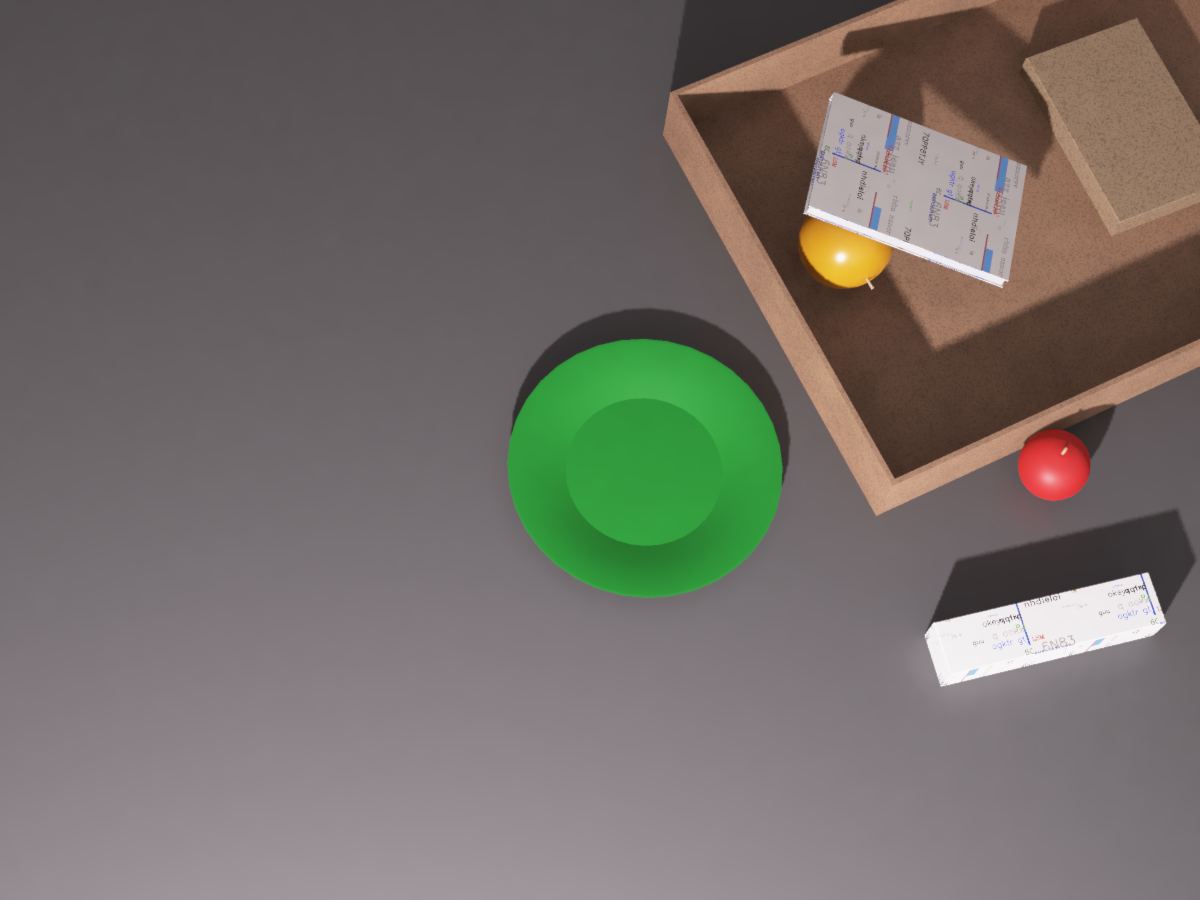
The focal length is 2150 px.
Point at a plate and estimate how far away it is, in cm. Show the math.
Position in the image: (645, 468)
Opposite edges: (550, 373), (740, 563)
Size in the image = sqrt((740 - 550)^2 + (563 - 373)^2) = 269 px
Physical size: about 22.9 cm
Distance = focal length * physical size / size in the image = 2150 * 22.9 / 269 = 183.0 cm
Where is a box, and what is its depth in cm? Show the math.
Position in the image: (1044, 628)
Opposite edges: (931, 655), (1158, 601)
Size in the image = sqrt((1158 - 931)^2 + (655 - 601)^2) = 233 px
Physical size: about 19.3 cm
Distance = focal length * physical size / size in the image = 2150 * 19.3 / 233 = 178.1 cm
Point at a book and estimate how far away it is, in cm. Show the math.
Position in the image: (916, 190)
Opposite edges: (817, 152), (1016, 226)
Size in the image = sqrt((1016 - 817)^2 + (226 - 152)^2) = 212 px
Physical size: about 18.5 cm
Distance = focal length * physical size / size in the image = 2150 * 18.5 / 212 = 187.6 cm
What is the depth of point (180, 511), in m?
1.779
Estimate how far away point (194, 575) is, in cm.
176.1
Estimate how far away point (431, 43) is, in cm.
195.0
